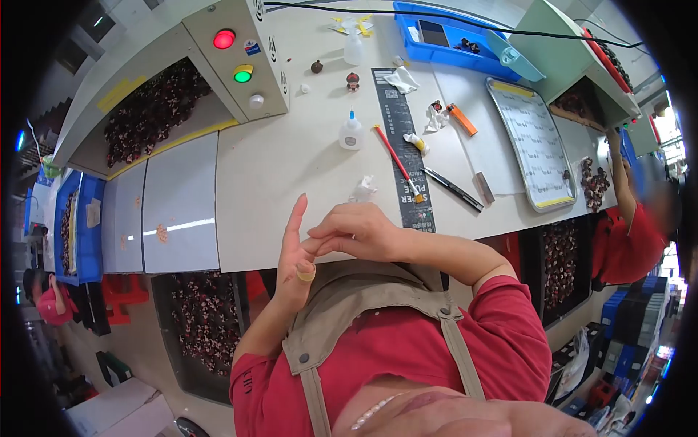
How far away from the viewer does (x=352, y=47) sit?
1.179 feet

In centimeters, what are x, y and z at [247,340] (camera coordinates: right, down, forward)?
(-17.1, 18.5, 30.1)

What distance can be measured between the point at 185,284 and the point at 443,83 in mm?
1001

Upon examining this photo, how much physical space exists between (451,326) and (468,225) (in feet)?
0.713

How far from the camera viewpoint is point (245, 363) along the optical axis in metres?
0.273

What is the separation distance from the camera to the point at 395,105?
1.315ft

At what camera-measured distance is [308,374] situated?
0.208m

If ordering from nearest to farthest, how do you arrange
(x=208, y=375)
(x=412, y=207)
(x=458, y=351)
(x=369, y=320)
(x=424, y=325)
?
(x=458, y=351), (x=424, y=325), (x=369, y=320), (x=412, y=207), (x=208, y=375)

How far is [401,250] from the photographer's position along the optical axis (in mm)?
284

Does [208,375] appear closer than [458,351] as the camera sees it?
No

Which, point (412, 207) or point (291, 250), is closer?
point (291, 250)

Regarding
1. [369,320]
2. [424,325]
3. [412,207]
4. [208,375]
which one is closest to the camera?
[424,325]

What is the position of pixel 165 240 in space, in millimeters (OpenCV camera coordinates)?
(-413, 31, 362)

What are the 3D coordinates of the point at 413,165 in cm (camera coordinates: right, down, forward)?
(11.1, -11.1, 38.8)

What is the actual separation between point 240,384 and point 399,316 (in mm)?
250

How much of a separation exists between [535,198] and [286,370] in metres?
0.576

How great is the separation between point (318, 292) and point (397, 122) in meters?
0.380

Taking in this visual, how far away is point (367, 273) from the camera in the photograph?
48.6 centimetres

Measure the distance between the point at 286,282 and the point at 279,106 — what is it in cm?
32.1

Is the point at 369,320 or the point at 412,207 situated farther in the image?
the point at 412,207

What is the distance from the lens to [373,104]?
1.309ft

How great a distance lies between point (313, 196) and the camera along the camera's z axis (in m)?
0.379

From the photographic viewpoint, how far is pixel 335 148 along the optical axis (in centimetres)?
39.0
